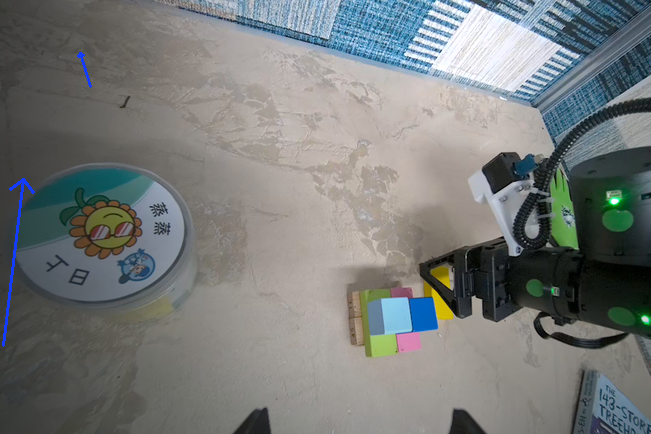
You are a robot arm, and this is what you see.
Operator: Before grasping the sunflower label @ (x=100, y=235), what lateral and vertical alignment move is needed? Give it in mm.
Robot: left 145; up 20
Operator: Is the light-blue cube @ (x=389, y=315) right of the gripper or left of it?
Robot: right
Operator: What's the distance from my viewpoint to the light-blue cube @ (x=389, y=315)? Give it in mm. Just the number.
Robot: 252
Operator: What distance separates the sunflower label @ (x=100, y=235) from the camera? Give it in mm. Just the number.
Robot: 158
